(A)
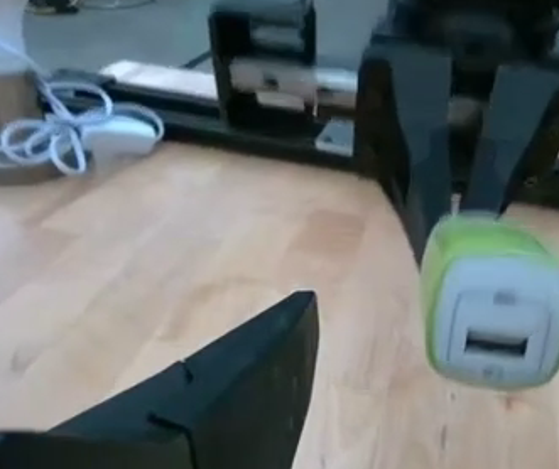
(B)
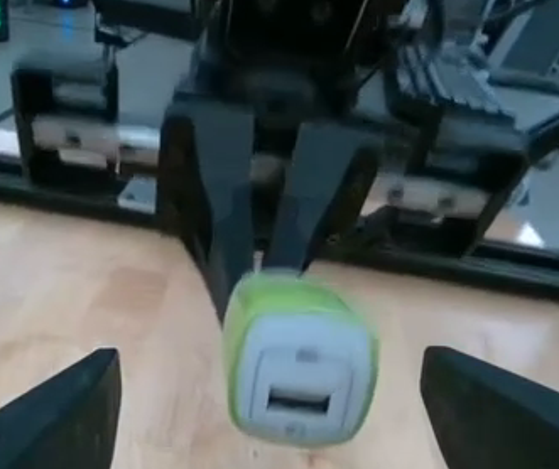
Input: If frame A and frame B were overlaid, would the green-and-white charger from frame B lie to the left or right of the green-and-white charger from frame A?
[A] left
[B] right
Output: [A]
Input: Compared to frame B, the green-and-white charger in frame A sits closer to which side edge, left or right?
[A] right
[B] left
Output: [A]
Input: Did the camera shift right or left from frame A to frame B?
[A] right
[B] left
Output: [A]
